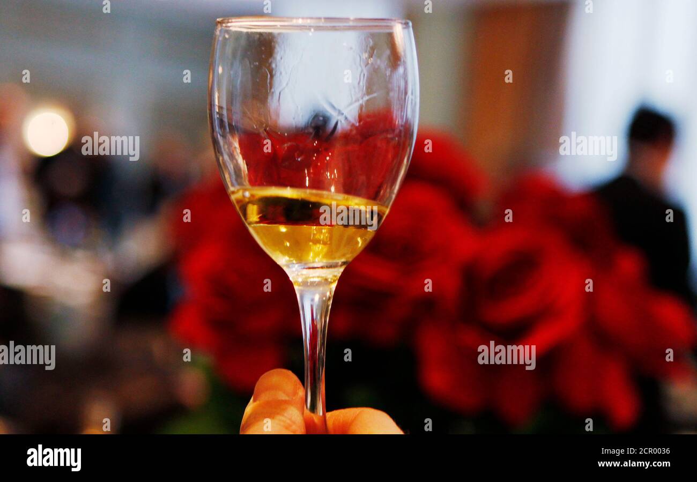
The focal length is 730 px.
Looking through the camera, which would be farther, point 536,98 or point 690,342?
point 536,98

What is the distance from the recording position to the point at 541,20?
385 centimetres

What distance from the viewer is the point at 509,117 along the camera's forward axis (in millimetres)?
3936

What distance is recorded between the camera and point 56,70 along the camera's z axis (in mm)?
5090

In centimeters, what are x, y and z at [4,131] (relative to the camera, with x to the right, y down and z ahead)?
(-108, -35, 230)

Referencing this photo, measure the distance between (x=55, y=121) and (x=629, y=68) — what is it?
10.2 ft

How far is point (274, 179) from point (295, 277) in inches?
2.0

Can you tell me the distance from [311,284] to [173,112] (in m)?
5.88

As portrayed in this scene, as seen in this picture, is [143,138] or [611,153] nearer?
[611,153]

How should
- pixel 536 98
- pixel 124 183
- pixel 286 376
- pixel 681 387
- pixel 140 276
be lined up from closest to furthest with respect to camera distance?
pixel 286 376 < pixel 681 387 < pixel 140 276 < pixel 124 183 < pixel 536 98

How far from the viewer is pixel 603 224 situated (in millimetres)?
459

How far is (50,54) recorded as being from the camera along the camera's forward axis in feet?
16.5

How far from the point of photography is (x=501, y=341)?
1.38 feet

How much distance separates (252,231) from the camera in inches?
13.4

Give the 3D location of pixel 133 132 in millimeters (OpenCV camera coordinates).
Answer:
(-1688, -851, 5762)

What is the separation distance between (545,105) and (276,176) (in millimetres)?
3699

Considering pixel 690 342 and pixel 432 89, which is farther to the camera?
pixel 432 89

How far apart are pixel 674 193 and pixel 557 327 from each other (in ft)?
7.80

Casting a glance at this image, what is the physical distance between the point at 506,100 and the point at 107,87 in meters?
3.16

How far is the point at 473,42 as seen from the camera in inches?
162

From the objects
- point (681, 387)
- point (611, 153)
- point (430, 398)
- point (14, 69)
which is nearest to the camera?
point (430, 398)

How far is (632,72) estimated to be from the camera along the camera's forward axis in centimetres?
327

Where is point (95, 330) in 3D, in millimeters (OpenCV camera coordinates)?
(-568, 200, 1647)
